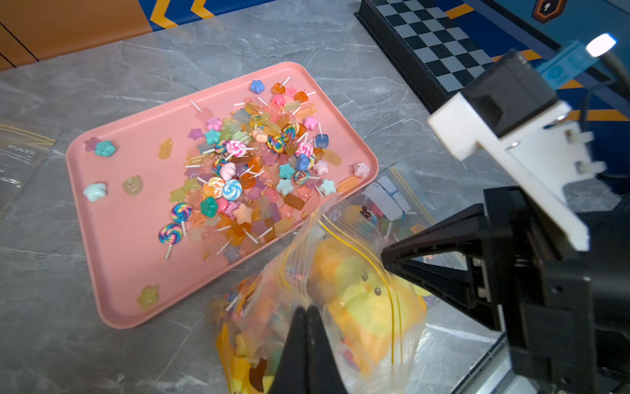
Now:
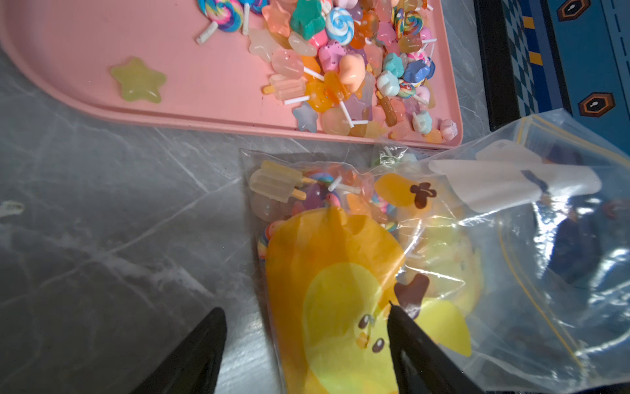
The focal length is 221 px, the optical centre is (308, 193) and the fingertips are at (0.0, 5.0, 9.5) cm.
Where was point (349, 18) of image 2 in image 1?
[234, 182]
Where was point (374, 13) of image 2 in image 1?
[257, 155]
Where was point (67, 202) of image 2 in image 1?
[136, 365]
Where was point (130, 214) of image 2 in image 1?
[160, 358]
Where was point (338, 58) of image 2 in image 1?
[232, 212]
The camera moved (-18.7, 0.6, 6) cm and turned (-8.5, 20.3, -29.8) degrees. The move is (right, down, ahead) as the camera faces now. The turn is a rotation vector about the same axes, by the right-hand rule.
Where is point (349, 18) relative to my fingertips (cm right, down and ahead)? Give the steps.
Match in image 1: (234, 182)
Lens distortion: small
With the camera's turn undone = (234, 182) rotated by (8.5, -20.3, 29.8) degrees = (160, 76)
Disparity in x = 160 - 349 = -189 px
Pixels from centre = 160 - 308 = -148 px
Depth = (focal length * move right - pixels from centre * move ahead) / disparity = (221 * (-18.7) - (-148) * 6) / (-189) = (-4132.7 - (-888)) / (-189) = -3244.7 / (-189) = 17.2 cm
Right of the camera: about 3.2 cm
Down from the camera: about -12.8 cm
From the fingertips = (right, down, depth) - fingertips = (3.2, -12.8, 17.2) - (0.0, 5.0, 9.5) = (3.2, -17.8, 7.7) cm
If I closed now, would that point be between the fingertips? no
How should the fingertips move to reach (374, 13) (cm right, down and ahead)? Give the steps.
Match in image 1: (257, 155)
Lens distortion: small
With the camera's turn undone = (257, 155) rotated by (8.5, -20.3, 29.8) degrees = (204, 66)
Disparity in x = 204 - 374 = -170 px
Pixels from centre = 204 - 308 = -104 px
Depth = (focal length * move right - pixels from centre * move ahead) / disparity = (221 * (-18.7) - (-104) * 6) / (-170) = (-4132.7 - (-624)) / (-170) = -3508.7 / (-170) = 20.6 cm
Right of the camera: about 6.2 cm
Down from the camera: about -15.8 cm
From the fingertips = (right, down, depth) - fingertips = (6.2, -15.8, 20.6) - (0.0, 5.0, 9.5) = (6.2, -20.8, 11.1) cm
If I closed now, would that point be between the fingertips? no
